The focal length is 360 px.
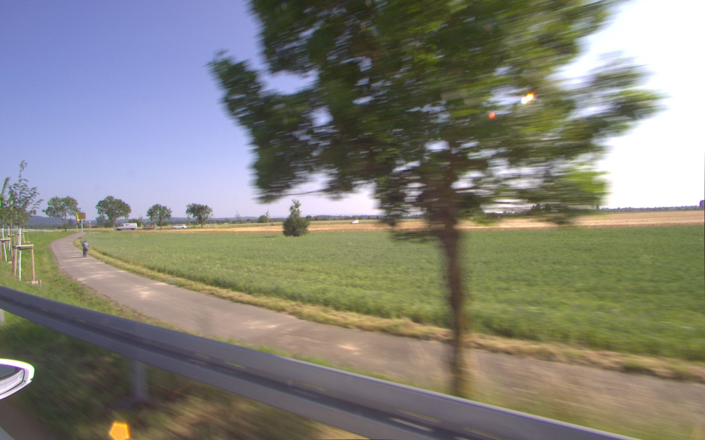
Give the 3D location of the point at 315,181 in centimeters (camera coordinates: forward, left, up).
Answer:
(371, 39, 45)

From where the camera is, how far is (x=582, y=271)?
57.7ft

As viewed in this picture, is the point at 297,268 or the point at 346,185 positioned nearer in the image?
the point at 346,185

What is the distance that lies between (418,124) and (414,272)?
52.2 feet

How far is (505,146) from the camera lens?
3.31m

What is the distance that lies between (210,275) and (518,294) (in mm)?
14974

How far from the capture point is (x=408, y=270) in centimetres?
1975

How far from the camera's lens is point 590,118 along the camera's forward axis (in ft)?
10.7

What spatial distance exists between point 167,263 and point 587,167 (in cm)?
2583

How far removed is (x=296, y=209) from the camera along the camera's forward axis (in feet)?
207

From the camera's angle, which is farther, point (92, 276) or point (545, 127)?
point (92, 276)

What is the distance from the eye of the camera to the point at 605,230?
171 ft

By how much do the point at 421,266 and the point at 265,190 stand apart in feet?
56.7

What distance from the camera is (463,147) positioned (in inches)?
206

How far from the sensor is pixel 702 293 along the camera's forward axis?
1219 centimetres

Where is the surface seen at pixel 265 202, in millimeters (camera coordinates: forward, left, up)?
(4140, 1005, 267)

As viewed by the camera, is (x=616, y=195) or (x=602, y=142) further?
(x=616, y=195)

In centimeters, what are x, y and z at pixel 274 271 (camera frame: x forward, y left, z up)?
(2089, 453, -247)

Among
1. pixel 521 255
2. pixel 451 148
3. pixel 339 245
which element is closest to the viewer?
pixel 451 148

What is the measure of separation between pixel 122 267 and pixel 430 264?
22.5 metres

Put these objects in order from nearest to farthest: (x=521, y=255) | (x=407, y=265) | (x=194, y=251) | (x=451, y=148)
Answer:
(x=451, y=148) → (x=407, y=265) → (x=521, y=255) → (x=194, y=251)

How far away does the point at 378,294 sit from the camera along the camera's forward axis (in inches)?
551

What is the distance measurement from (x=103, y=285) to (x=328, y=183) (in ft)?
64.2
